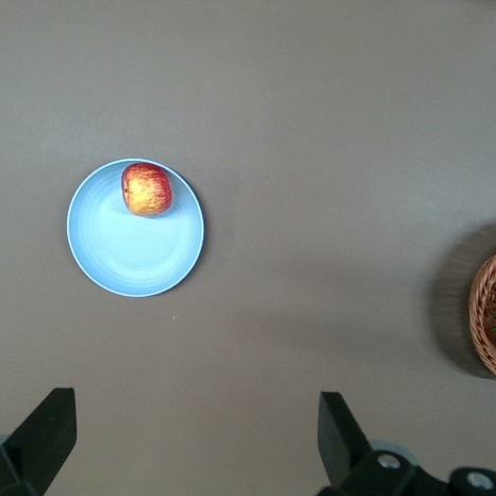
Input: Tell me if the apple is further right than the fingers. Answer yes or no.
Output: No
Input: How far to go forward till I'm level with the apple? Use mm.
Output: I'd say 391mm.
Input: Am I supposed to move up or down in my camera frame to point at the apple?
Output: Nudge it up.
